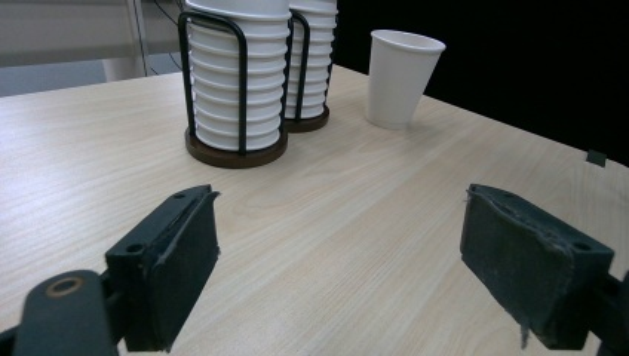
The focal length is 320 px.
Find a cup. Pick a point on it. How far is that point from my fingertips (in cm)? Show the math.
Where the fingertips would meet: at (343, 196), depth ≈ 11.2 cm
Cup: at (405, 52), depth ≈ 35.0 cm
Forward = object depth - fingertip depth = 35.0 - 11.2 = 23.8 cm
Right of the fingertips ≈ 9.1 cm
Down from the fingertips ≈ -14.3 cm
Straight-line distance = sqrt(forward^2 + right^2 + down^2) = sqrt(23.8^2 + 9.1^2 + (-14.3)^2) = 29.2 cm
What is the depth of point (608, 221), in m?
0.297
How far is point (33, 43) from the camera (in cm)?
114.4
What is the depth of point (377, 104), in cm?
40.1
